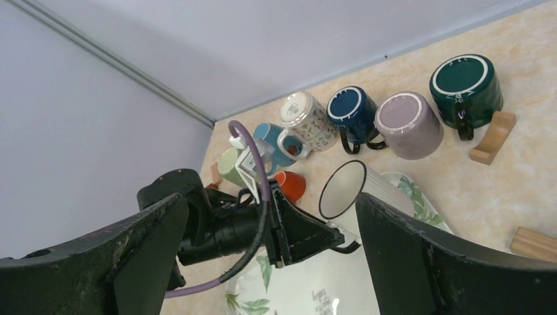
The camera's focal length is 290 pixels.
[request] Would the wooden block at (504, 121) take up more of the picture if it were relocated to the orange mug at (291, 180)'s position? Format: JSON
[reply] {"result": "no"}
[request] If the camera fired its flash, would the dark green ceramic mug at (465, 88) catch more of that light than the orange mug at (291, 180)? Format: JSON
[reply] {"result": "yes"}
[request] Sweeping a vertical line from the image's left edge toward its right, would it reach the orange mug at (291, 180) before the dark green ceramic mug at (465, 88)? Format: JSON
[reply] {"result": "yes"}
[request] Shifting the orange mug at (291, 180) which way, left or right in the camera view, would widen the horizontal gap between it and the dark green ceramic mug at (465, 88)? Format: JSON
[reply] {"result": "left"}
